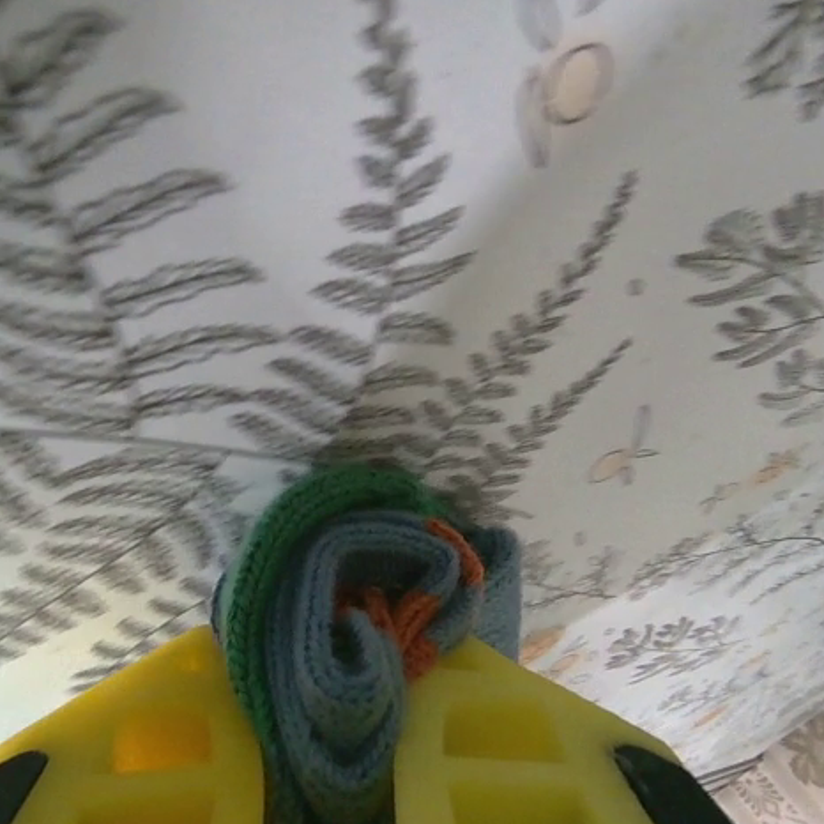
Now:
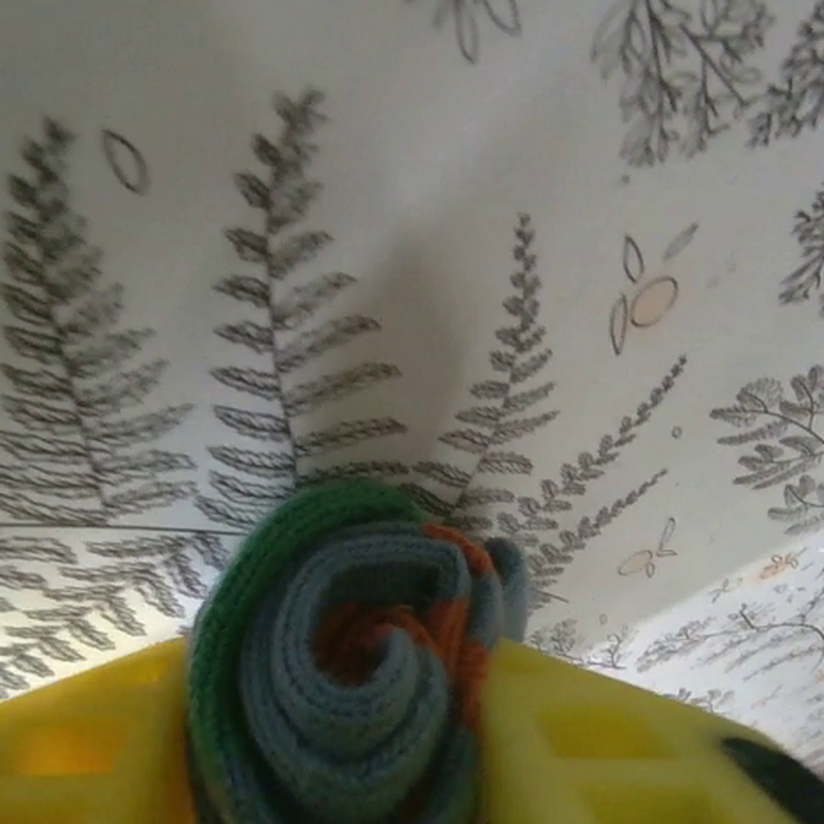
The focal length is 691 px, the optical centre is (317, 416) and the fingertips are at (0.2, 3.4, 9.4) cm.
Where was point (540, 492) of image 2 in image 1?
[470, 371]
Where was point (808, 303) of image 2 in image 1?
[786, 96]
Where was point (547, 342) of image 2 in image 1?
[439, 142]
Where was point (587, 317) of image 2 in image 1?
[490, 104]
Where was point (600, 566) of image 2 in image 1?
[565, 471]
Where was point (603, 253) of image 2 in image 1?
[497, 0]
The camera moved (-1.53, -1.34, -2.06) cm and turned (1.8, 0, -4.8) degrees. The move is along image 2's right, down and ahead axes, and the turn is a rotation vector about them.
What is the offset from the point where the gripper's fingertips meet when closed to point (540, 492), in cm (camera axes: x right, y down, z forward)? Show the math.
Match in image 1: (470, 371)
Lens distortion: small
Corrected for the turn = (470, 371) rotated by (-1.8, 0, 4.8) degrees = (472, 406)
Disparity in y = 406 − 492 = -86 px
Pixels from centre = 406 − 416 = -10 px
Depth = (focal length × move down − pixels from centre × move ahead) ÷ disparity = (691 × (-1.34) − (-10) × (-2.06)) ÷ (-86) = (-925.94 − 20.6) ÷ (-86) = -946.54 ÷ (-86) = 11.0 cm
Right of the camera = (x − centre x) × depth ÷ focal length = (540 − 317) × 11.0 ÷ 691 = 3.5 cm
Down from the camera = (y − centre y) × depth ÷ focal length = (492 − 416) × 11.0 ÷ 691 = 1.2 cm
From the fingertips = (right, down, depth) − fingertips = (3.5, 1.2, 11.0) − (0.2, 3.4, 9.4) = (3.3, -2.2, 1.6) cm
If I closed now, would that point be between the fingertips? no
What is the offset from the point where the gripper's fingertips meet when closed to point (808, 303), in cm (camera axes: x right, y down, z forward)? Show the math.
Match in image 1: (786, 96)
Lens distortion: small
Corrected for the turn = (786, 96) rotated by (-1.8, 0, 4.8) degrees = (804, 162)
Disparity in y = 162 − 303 = -141 px
Pixels from centre = 162 − 416 = -254 px
Depth = (focal length × move down − pixels from centre × move ahead) ÷ disparity = (691 × (-1.34) − (-254) × (-2.06)) ÷ (-141) = (-925.94 − 523.24) ÷ (-141) = -1449.18 ÷ (-141) = 10.3 cm
Right of the camera = (x − centre x) × depth ÷ focal length = (808 − 317) × 10.3 ÷ 691 = 7.3 cm
Down from the camera = (y − centre y) × depth ÷ focal length = (303 − 416) × 10.3 ÷ 691 = -1.7 cm
From the fingertips = (right, down, depth) − fingertips = (7.3, -1.7, 10.3) − (0.2, 3.4, 9.4) = (7.1, -5.1, 0.9) cm
If I closed now, would that point be between the fingertips? no
